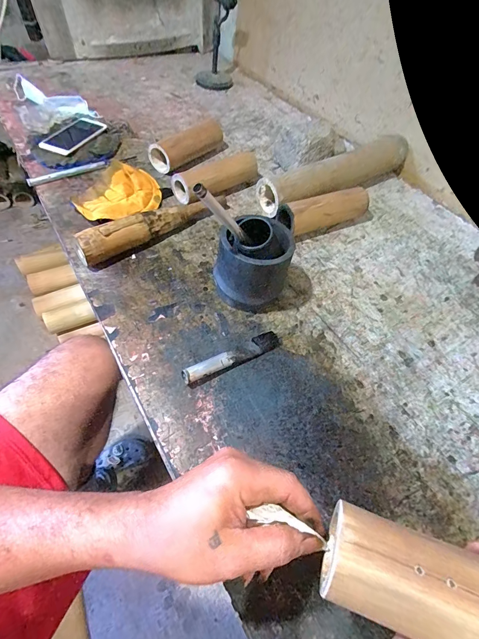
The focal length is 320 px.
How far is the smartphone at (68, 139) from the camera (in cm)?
68.2
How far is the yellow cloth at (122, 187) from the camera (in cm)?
58.3
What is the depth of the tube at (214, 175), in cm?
63.6
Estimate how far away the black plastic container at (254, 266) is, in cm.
46.0
